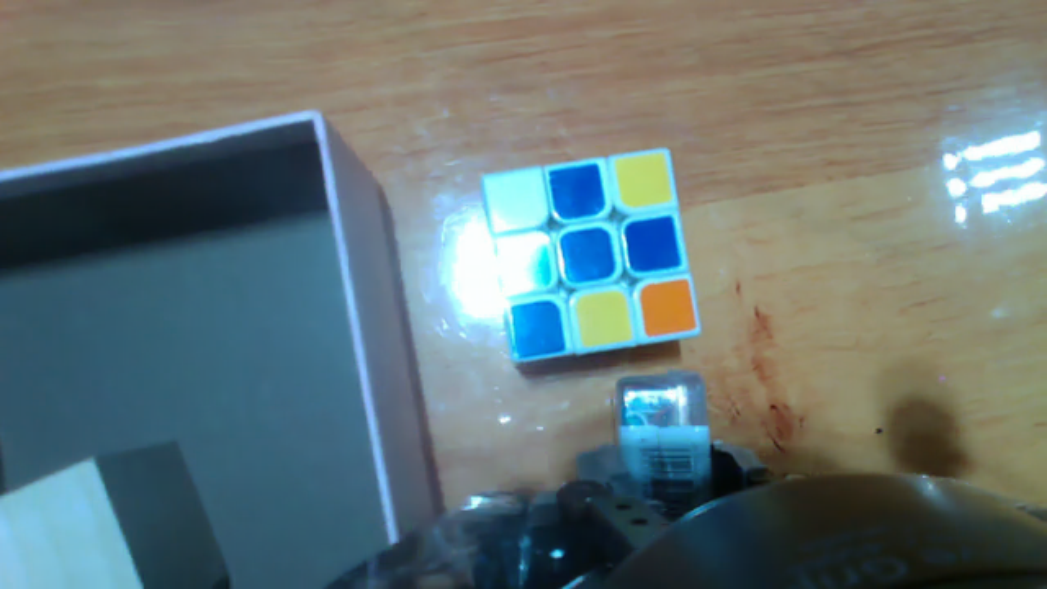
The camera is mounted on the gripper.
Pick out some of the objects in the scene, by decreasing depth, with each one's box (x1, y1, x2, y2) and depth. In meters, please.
1. open gray box: [0, 113, 440, 589]; 0.263 m
2. rubik's cube: [483, 149, 700, 362]; 0.210 m

